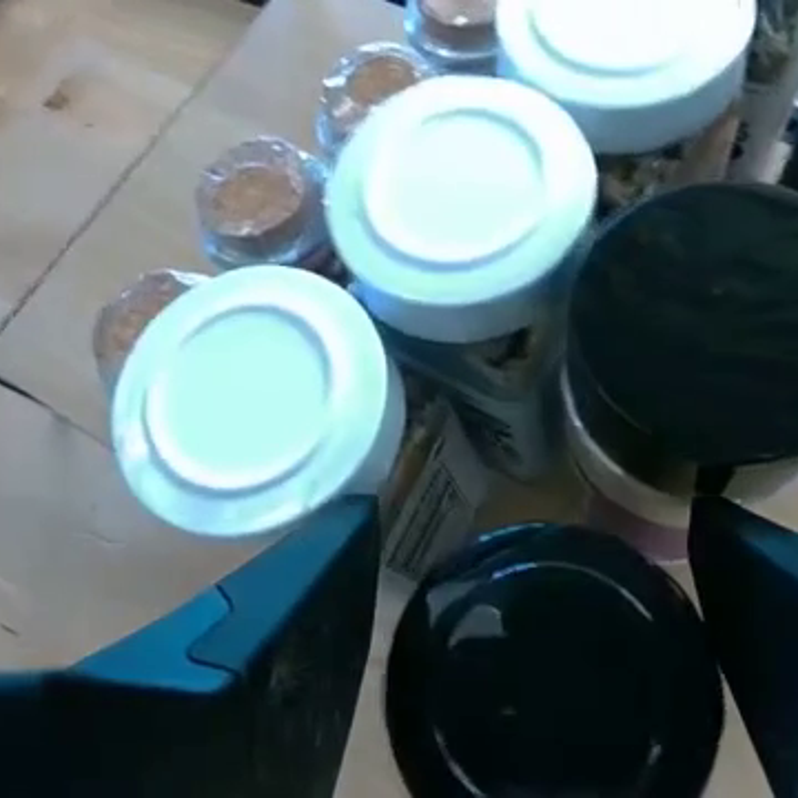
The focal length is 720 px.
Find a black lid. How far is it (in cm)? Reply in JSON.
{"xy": [553, 668], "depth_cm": 8.7}
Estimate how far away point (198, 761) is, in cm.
5.1
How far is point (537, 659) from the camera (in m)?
0.088
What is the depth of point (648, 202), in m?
0.107
